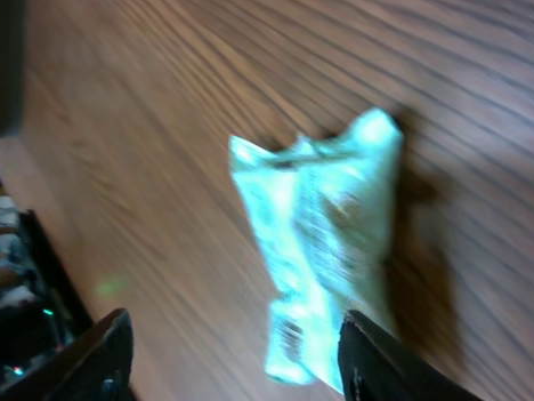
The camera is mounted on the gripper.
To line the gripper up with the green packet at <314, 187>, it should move 30 mm to the right and 15 mm up.
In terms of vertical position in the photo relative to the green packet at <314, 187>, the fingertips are further down.
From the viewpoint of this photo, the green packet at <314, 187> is 139 mm away.
